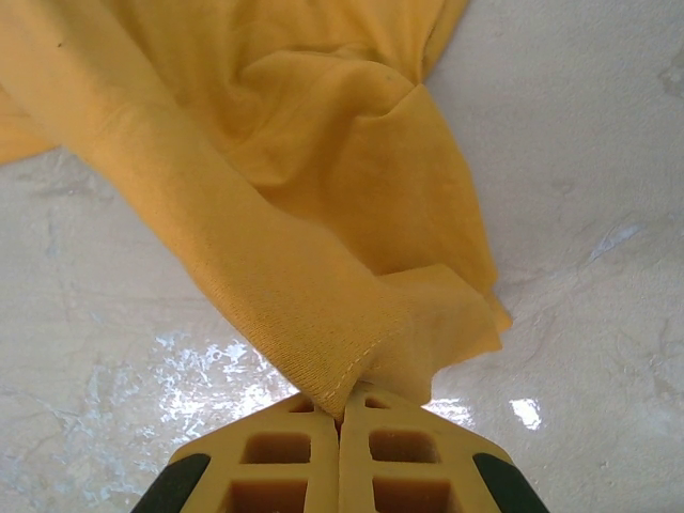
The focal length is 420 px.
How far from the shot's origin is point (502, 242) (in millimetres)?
190

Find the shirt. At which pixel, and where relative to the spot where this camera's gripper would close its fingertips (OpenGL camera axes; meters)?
(267, 160), offset (-0.033, 0.076, -0.096)

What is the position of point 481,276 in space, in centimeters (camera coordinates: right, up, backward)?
(6.4, -1.0, -18.9)

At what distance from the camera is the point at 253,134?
0.195 metres

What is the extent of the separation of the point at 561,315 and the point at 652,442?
0.067m

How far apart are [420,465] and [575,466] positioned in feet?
0.563

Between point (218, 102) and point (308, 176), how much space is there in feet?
0.180

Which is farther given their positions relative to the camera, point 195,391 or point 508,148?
point 195,391

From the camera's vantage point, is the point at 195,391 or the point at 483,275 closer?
the point at 483,275

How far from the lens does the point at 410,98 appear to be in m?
0.179

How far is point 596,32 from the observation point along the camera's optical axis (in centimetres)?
17.9

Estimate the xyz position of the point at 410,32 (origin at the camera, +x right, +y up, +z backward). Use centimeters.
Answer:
(3.1, 9.7, -18.4)

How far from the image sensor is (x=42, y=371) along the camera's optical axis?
0.234 m

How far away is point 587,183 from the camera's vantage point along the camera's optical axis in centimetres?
18.2

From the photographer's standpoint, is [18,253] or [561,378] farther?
[18,253]

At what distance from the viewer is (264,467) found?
2.40 inches

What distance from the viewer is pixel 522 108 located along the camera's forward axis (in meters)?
0.185

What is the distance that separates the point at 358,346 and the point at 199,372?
0.163 metres
